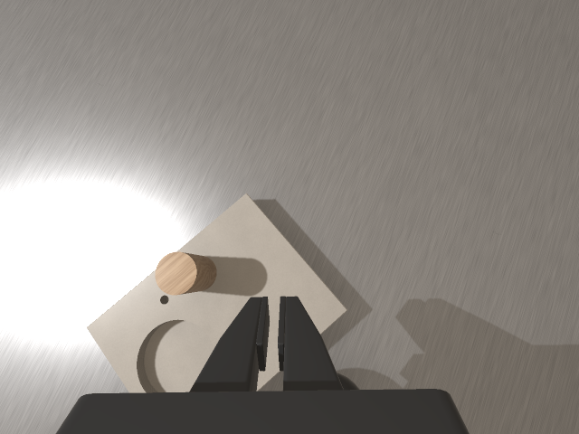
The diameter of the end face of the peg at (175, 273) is 0.02 metres.
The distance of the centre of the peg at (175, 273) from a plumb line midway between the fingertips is 0.06 metres.
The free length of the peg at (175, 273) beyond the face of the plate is 0.04 metres.
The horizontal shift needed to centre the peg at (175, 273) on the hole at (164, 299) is 0.03 metres.
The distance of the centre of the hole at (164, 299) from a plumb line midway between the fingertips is 0.08 metres.
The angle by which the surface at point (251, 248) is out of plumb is 90°.
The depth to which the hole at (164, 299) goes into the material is 0.01 metres.
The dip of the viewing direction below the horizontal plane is 79°.
